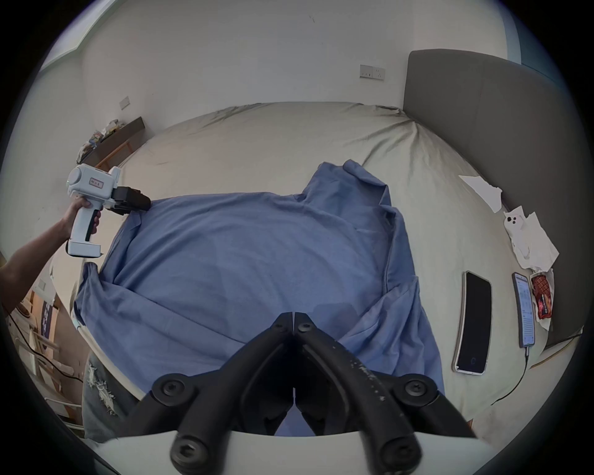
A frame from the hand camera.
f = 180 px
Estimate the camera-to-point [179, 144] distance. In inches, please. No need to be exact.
25 inches
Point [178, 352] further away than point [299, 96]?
no
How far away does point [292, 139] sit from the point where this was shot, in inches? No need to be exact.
19 inches
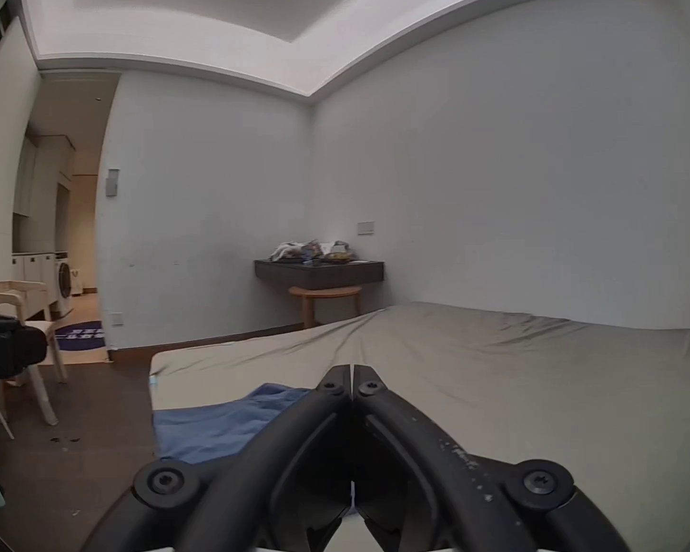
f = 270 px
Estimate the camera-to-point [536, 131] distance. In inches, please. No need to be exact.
39 inches
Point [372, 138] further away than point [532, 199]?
yes
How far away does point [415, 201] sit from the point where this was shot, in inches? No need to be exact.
65 inches
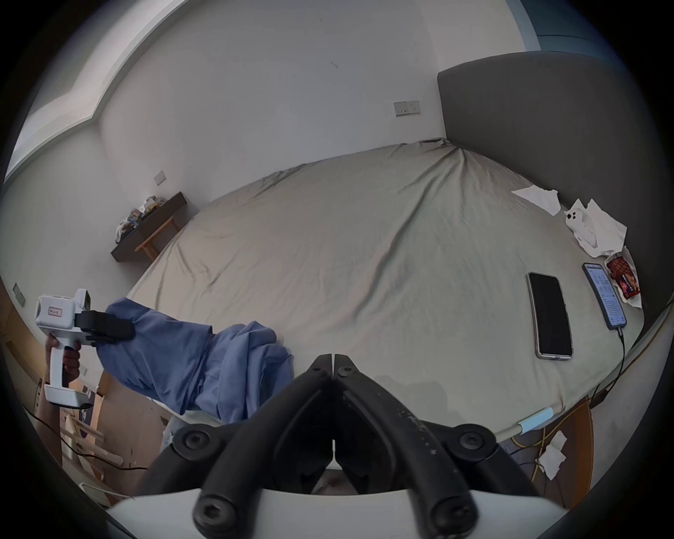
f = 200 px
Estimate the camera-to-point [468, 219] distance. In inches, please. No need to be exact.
16 inches
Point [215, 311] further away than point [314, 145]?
no
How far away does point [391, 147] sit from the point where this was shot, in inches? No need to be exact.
44 inches
